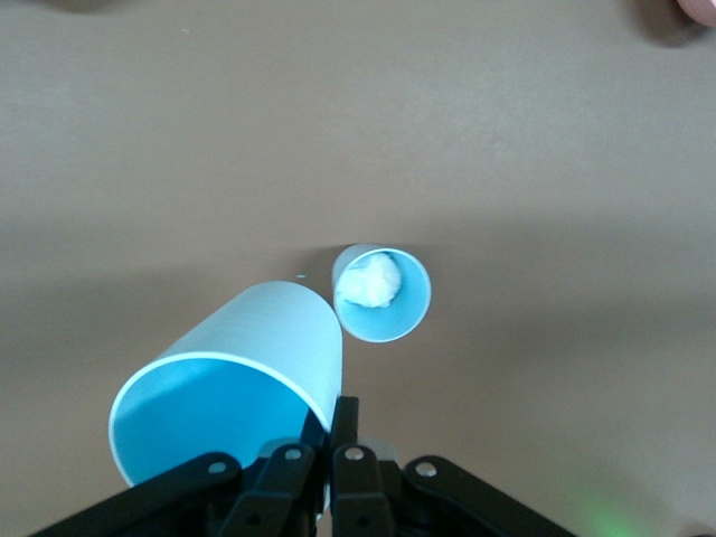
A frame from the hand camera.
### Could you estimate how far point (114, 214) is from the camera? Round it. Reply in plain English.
The estimated depth of point (114, 214) from the camera is 36 cm.

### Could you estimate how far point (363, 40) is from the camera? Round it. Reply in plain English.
The estimated depth of point (363, 40) from the camera is 37 cm.

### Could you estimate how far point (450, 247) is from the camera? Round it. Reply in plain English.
The estimated depth of point (450, 247) from the camera is 43 cm.

